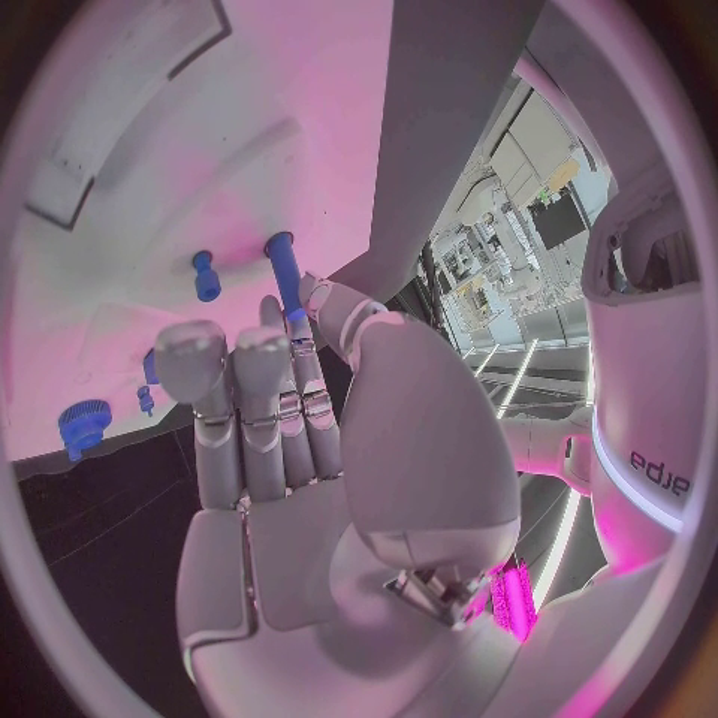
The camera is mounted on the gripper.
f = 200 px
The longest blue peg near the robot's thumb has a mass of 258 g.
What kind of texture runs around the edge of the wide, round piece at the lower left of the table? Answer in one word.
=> Ridged
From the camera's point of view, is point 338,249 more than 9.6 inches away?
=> no
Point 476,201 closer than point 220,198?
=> no
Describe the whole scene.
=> A pale robotic hand with jointed fingers reaches toward several blue parts on a light tabletop tinted pink by the lighting. The robot's body is on the right, with mirrored lettering on it. Behind it is a cluttered indoor space with bright strips of light.
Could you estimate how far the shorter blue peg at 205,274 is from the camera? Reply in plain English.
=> The camera is 3.4 inches from the shorter blue peg at 205,274.
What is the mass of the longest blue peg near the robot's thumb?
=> The longest blue peg has a mass of 258 g.
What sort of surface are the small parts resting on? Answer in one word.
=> Table
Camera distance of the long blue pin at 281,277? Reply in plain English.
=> About 4.6 inches from the camera.
